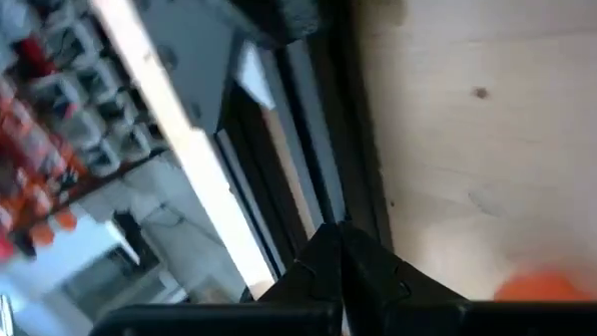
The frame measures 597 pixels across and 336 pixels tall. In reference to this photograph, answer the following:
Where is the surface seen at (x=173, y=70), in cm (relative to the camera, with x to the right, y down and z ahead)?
(-4.8, -3.8, 12.7)

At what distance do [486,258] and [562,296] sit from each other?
0.019 m

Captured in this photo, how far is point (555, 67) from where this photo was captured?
61mm

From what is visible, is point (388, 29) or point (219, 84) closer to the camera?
point (388, 29)

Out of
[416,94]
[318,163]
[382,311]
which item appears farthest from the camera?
[318,163]

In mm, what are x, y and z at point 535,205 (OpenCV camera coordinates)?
(58, 9, 77)

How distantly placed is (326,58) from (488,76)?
3.9 cm

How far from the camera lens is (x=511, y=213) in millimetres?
82

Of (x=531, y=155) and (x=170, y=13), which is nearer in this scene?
(x=531, y=155)

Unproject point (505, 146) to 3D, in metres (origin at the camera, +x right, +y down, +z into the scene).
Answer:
(0.049, -0.005, 0.075)

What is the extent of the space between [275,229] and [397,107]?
8.2cm

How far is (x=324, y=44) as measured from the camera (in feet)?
0.284

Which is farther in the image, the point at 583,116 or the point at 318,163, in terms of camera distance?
the point at 318,163

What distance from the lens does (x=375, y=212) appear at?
111 millimetres

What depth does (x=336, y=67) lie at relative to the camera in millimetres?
90

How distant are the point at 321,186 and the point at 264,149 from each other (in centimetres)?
3.7

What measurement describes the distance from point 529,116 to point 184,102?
0.117 meters

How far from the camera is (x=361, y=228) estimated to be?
10.7 centimetres

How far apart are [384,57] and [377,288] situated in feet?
0.186

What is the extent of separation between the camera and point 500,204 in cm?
8.3

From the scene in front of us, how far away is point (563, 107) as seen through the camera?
0.206 ft

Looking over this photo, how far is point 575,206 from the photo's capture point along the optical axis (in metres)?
0.071

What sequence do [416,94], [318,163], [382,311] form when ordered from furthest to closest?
[318,163]
[416,94]
[382,311]
